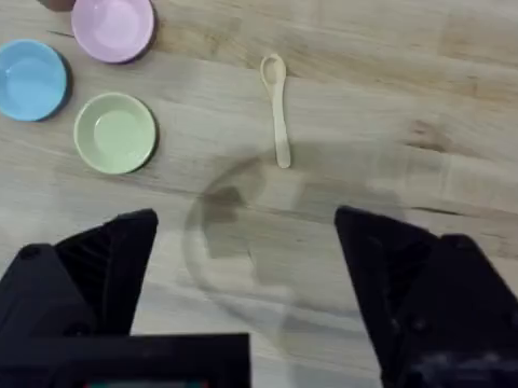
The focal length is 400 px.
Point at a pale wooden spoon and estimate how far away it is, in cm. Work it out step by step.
Position in the image: (277, 108)
Opposite edges: (272, 53), (278, 164)
Apparent size = √((278 - 272)² + (164 - 53)²) = 111 px
Actual size ≈ 10.8 cm
Distance from the camera = focal length · actual size / apparent size = 400 · 10.8 / 111 = 38.9 cm
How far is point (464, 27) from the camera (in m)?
0.379
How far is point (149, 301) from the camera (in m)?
0.401
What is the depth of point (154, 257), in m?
0.398
